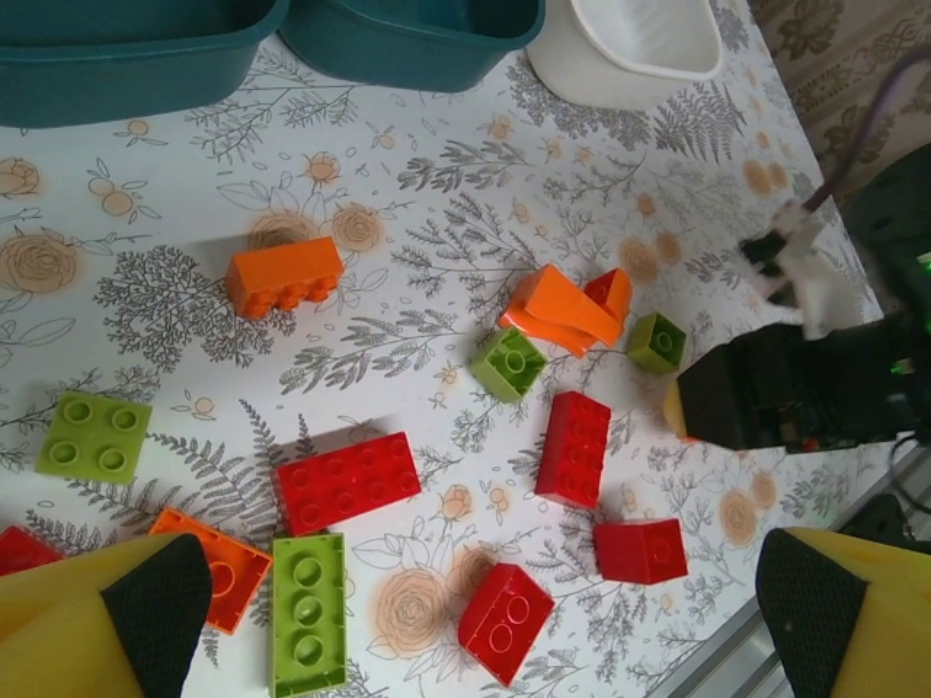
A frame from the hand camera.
In a copy of this image mirrored top-to-bottom, is the green brick @ (95, 436) to the left or right of the orange brick @ (285, 275)?
A. left B. right
Answer:
A
If I put my fingers on the right side of the green brick @ (95, 436), from the camera's view, are they between the green brick @ (95, 436) and the orange brick @ (285, 275)?
A. no B. yes
Answer:
B
If y increases upward from the bottom of the image, is the y of the green brick @ (95, 436) minus the y of the orange brick @ (285, 275) negative or positive?
A. negative B. positive
Answer:
A
Nudging the small red lego @ (330, 487) sideways with fingers on its right side in the camera's view: toward the gripper or away from the gripper?
A. toward the gripper B. away from the gripper
Answer:
B
